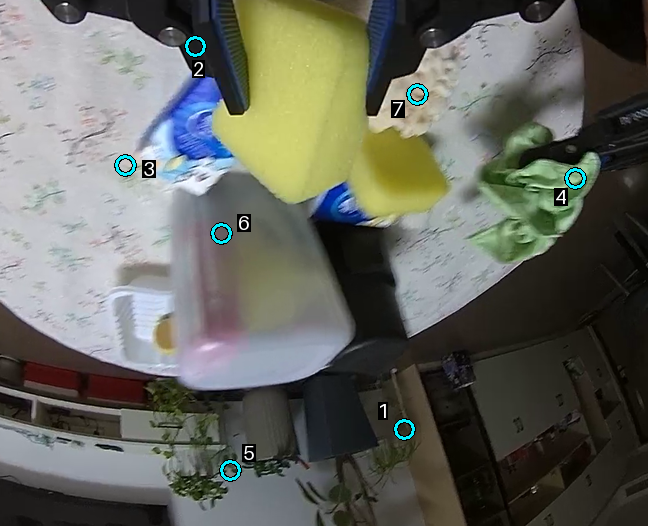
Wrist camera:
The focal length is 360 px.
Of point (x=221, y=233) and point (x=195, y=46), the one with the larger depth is point (x=221, y=233).
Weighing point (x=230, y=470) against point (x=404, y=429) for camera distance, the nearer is point (x=230, y=470).
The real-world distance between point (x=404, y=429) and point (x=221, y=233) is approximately 2.540 m.
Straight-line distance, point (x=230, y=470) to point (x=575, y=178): 2.104 m.
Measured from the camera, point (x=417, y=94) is 0.188 m away.
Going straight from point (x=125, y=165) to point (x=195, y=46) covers 0.177 m.
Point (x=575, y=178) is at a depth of 0.171 m.
